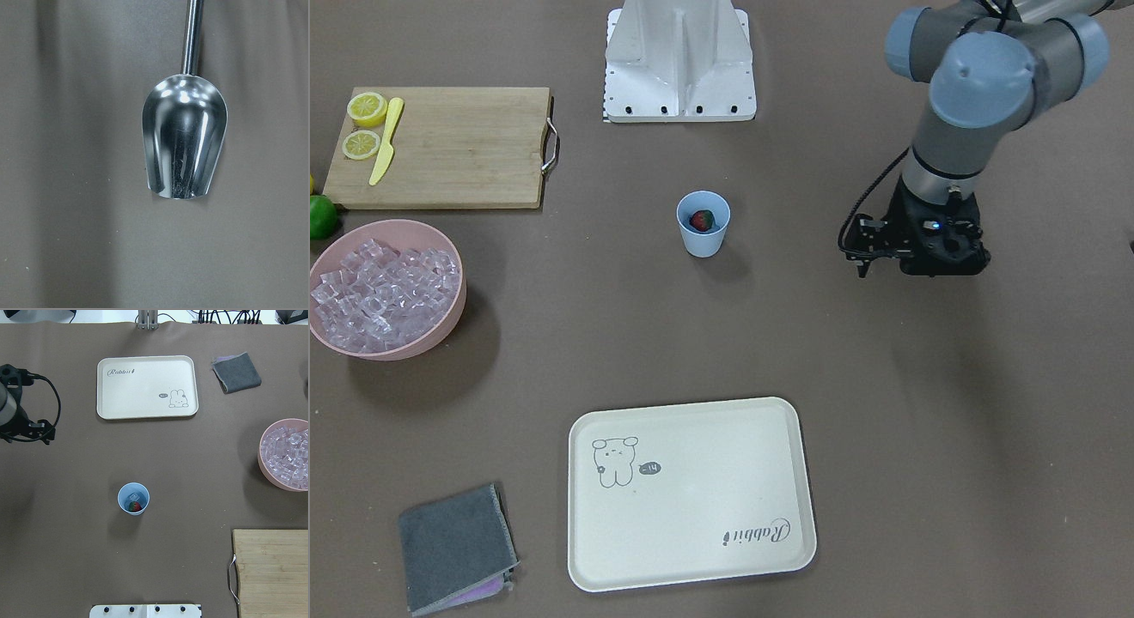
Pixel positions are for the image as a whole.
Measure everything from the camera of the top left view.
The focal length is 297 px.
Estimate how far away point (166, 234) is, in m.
0.367
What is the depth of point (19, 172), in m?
0.354
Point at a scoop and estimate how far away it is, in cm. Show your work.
Position in the image: (184, 144)
Endpoints: (146, 99), (223, 99)
Size in the image = 223 − 146 = 77 px
Actual size ≈ 8.6 cm
Distance = focal length × actual size ÷ size in the image = 297 × 8.6 ÷ 77 = 33.2 cm
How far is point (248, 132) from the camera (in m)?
0.379
